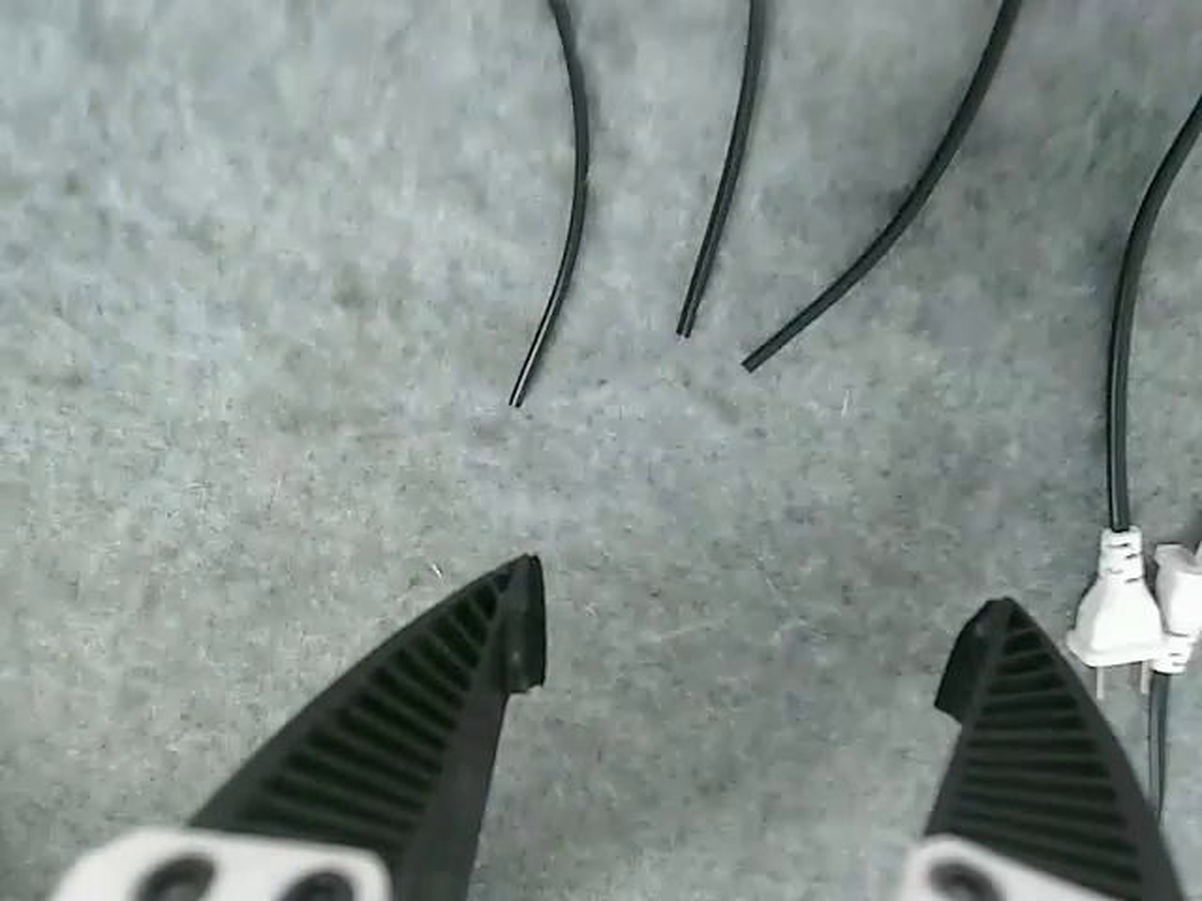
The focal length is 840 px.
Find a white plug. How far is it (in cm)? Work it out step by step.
Pixel: (1127, 622)
Opposite edges: (1112, 532), (1117, 666)
Size in the image = √((1117 − 1112)² + (666 − 532)²) = 134 px
Physical size ≈ 3.9 cm
Distance from the camera = focal length × physical size ÷ size in the image = 840 × 3.9 ÷ 134 = 24.4 cm
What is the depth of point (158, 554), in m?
0.235
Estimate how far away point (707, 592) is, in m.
0.241
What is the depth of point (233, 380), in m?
0.219
